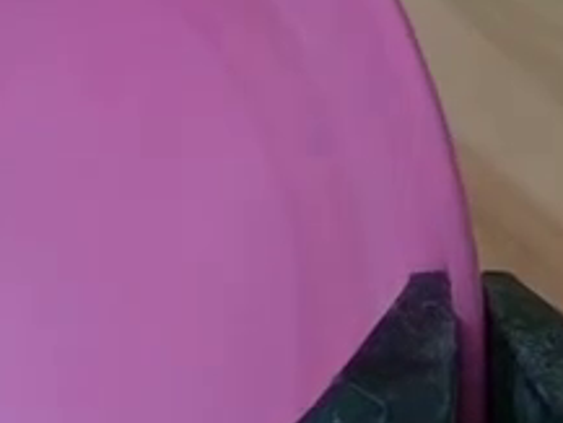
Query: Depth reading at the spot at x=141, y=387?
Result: Approx. 0.143 m
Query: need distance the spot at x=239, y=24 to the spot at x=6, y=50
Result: Approx. 0.046 m
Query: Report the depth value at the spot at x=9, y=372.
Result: Approx. 0.155 m
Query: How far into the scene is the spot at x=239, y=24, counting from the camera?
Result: Approx. 0.125 m
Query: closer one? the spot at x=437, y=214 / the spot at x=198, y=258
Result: The spot at x=437, y=214
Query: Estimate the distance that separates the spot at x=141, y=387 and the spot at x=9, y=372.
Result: Approx. 0.027 m
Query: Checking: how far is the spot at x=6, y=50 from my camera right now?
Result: Approx. 0.149 m
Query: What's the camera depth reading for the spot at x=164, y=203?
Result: Approx. 0.138 m
